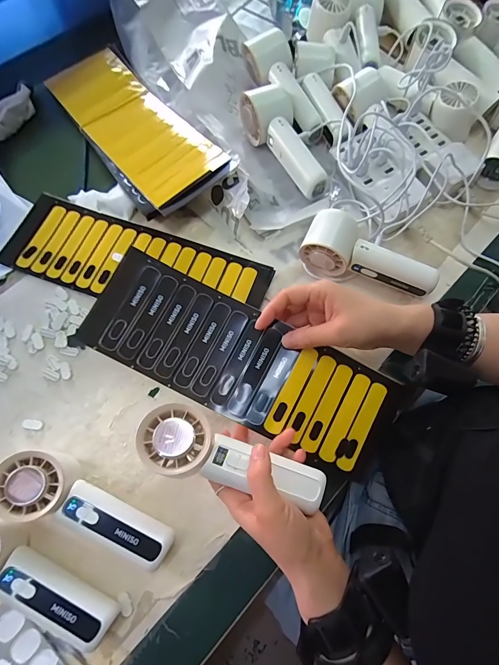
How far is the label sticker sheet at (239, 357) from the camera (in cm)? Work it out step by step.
Endpoints: (99, 296), (383, 435)
Physical size: about 30.8 cm
Apparent size = sqrt((383 - 99)^2 + (435 - 296)^2) = 316 px
Focal length: about 350 px
Depth = focal length * physical size / apparent size = 350 * 30.8 / 316 = 34.1 cm
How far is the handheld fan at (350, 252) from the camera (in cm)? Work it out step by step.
Endpoints: (313, 218), (431, 293)
Physical size: about 15.7 cm
Apparent size = sqrt((431 - 313)^2 + (293 - 218)^2) = 140 px
Depth = focal length * physical size / apparent size = 350 * 15.7 / 140 = 39.2 cm
